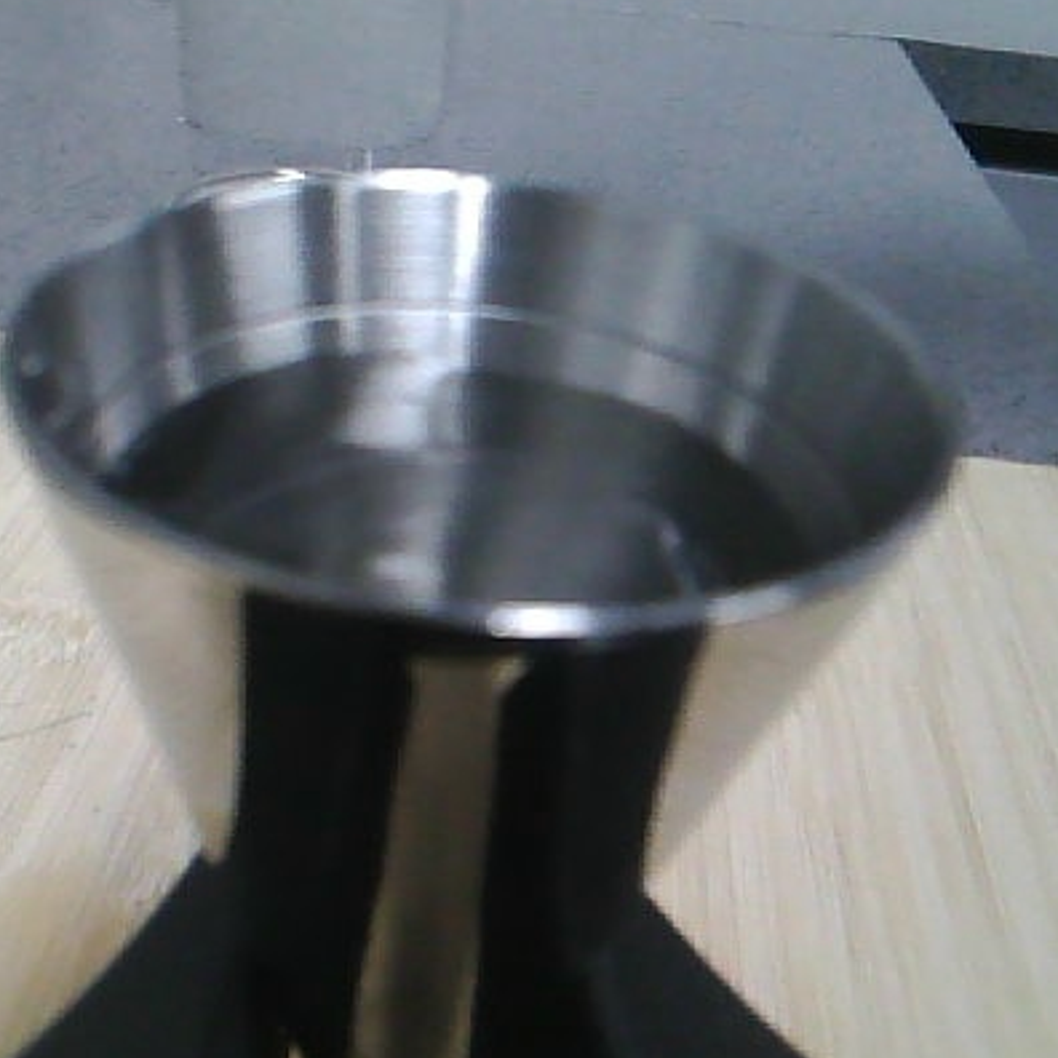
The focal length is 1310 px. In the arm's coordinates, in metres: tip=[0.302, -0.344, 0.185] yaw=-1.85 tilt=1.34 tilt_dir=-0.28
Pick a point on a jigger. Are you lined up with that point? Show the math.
Jigger: pixel (474, 527)
Spot straight below the gripper: (403, 876)
Offset right in the image ~ 0.003 m
Offset up in the image ~ -0.008 m (measured parallel to the ground, though from here the point appears above the landing spot)
Image right, in the arm's axes = (cos(yaw), sin(yaw)) = (cos(-1.85), sin(-1.85)) = (-0.276, -0.961)
Image up, in the arm's axes = (-sin(yaw), cos(yaw)) = (0.961, -0.276)
Move = offset right * image right + offset up * image up = 0.003 * (-0.276, -0.961) + (-0.008) * (0.961, -0.276) = (-0.009, -0.001) m
Goal = tip + move = (0.302, -0.344) + (-0.009, -0.001) = (0.293, -0.345) m
Distance to move = sqrt((-0.009)**2 + (-0.001)**2) = 0.009 m
Lined up (within 0.02 m)? 0.009 < 0.02, so yes
